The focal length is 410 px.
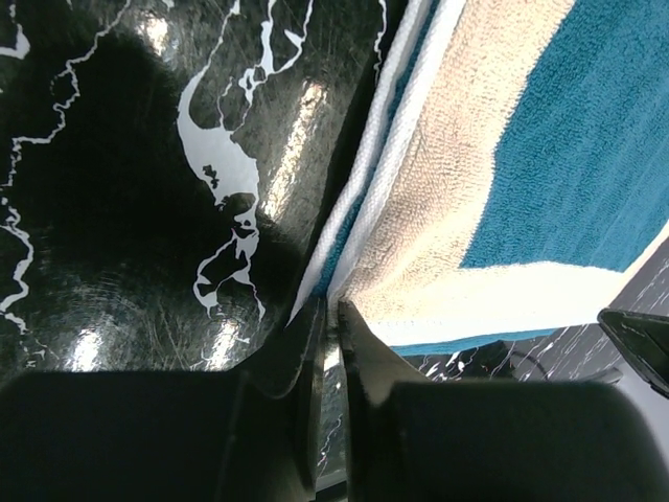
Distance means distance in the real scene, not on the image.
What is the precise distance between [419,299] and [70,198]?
13.6 cm

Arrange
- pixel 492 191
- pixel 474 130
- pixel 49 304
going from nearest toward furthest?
1. pixel 49 304
2. pixel 474 130
3. pixel 492 191

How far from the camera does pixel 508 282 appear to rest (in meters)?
0.22

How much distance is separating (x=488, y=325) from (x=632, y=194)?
0.12 m

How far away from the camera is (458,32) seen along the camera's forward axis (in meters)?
0.12

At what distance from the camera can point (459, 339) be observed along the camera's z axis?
0.748 ft

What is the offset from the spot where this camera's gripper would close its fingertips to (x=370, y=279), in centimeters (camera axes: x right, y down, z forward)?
(1.5, -1.0, 0.1)

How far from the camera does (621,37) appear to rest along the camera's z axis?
0.506ft

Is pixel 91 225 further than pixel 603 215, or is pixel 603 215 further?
pixel 603 215

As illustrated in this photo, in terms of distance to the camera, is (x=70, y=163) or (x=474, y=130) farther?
(x=474, y=130)

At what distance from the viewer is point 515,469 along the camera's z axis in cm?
2.9

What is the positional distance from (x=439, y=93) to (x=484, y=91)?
0.02 metres

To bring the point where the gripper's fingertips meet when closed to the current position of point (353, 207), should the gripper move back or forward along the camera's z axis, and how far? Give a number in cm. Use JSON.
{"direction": "back", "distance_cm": 1.8}

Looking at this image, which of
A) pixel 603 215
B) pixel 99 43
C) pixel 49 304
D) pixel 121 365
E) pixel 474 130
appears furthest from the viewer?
pixel 603 215

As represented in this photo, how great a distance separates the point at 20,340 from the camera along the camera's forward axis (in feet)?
0.33

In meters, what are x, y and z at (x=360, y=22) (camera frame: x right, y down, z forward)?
(0.006, -0.059, 0.103)

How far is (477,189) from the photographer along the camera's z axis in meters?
0.16

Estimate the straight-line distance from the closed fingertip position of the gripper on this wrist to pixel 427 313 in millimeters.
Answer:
62

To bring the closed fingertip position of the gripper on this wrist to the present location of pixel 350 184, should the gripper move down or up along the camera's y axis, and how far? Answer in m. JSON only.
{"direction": "up", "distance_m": 0.041}

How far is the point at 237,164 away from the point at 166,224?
0.078 feet

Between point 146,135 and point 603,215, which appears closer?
point 146,135

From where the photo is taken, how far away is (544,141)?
165mm

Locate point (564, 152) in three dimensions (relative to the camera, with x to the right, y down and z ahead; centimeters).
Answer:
(10.0, -4.5, 17.7)

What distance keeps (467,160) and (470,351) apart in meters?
0.16

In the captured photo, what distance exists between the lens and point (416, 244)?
0.507 feet

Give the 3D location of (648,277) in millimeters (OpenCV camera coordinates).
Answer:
(336, 24, 433)

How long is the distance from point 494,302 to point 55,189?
8.21 inches
